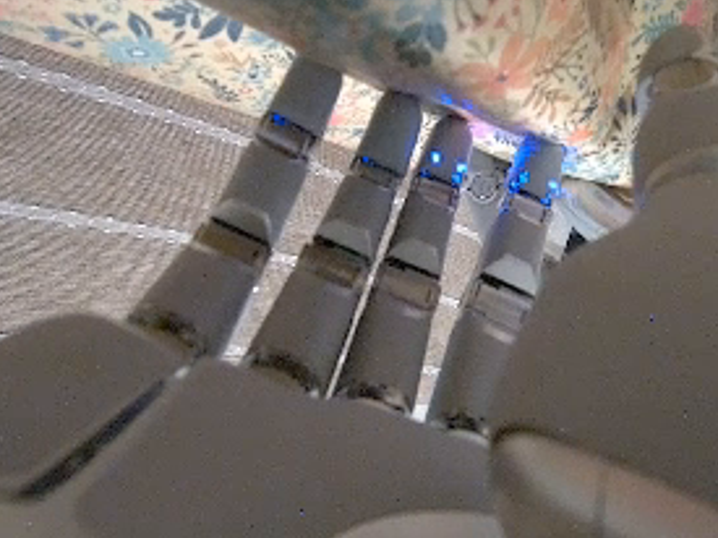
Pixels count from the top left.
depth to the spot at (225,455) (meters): 0.07
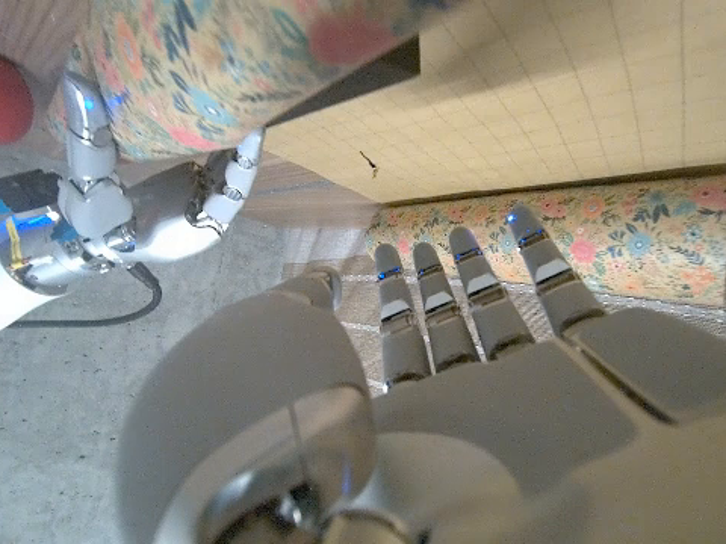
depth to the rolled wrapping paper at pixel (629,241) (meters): 0.29
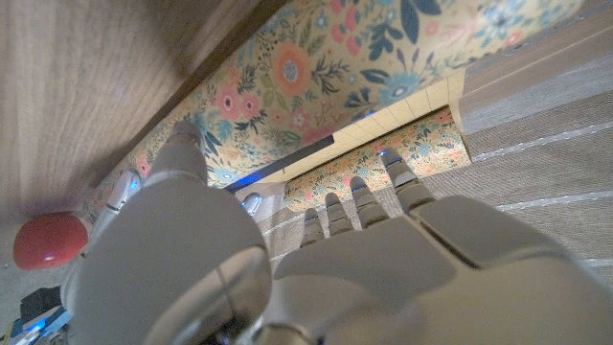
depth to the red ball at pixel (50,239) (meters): 0.33
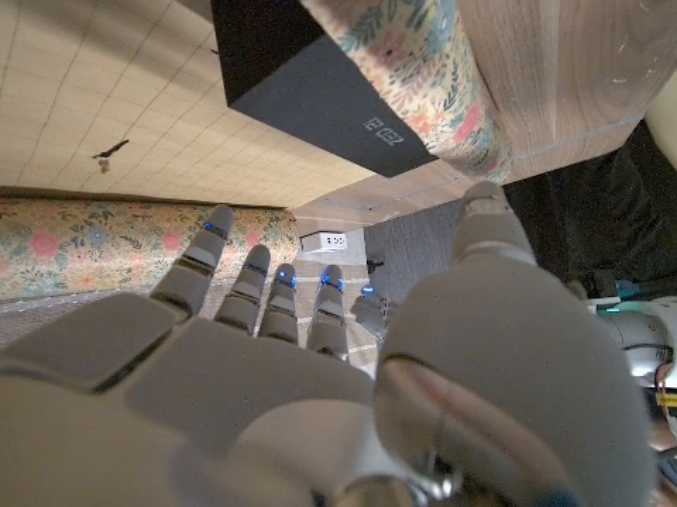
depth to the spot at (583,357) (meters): 0.05
